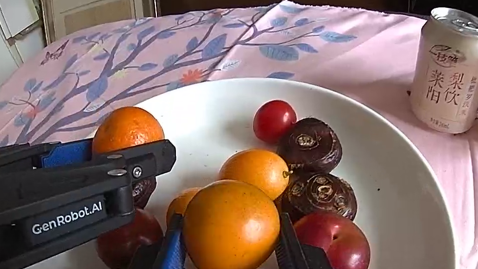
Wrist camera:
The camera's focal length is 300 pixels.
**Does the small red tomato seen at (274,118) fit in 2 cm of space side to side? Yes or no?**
No

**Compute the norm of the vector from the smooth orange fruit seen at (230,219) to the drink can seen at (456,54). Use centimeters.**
19.0 cm

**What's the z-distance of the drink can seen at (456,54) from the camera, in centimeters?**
16.0 cm

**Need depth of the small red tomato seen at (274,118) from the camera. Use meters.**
0.204 m

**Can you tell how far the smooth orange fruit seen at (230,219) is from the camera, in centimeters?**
10.1 cm

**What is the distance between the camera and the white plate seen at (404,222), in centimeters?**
14.8 cm

